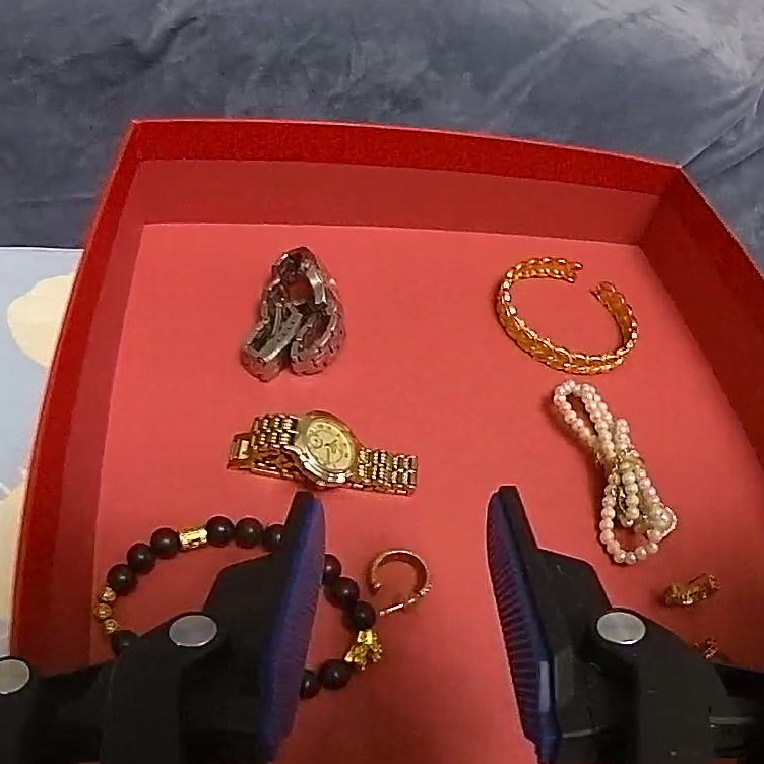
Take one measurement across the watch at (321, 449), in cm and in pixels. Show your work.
Actual size ≈ 5.2 cm
Endpoints: (243, 433), (417, 470)
Size in the image = √((417 - 243)² + (470 - 433)²) = 178 px
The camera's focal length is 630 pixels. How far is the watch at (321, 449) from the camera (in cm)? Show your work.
Depth = focal length × actual size / size in the image = 630 × 5.2 / 178 = 18.4 cm
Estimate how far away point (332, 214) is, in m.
0.25
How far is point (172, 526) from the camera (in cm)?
16.1
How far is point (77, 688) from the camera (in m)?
0.07
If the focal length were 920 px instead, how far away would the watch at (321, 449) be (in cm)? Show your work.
Depth = focal length × actual size / size in the image = 920 × 5.2 / 178 = 26.9 cm
